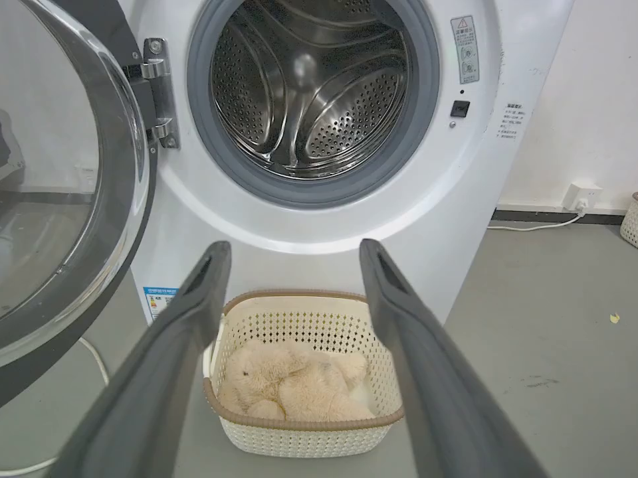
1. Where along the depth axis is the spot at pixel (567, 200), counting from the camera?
116 cm
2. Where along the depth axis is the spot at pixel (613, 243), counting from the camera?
112 cm
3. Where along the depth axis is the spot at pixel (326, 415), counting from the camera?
47 cm
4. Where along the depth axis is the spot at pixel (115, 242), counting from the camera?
31 cm
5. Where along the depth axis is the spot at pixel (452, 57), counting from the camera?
42 cm
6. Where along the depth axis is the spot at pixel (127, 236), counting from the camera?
31 cm
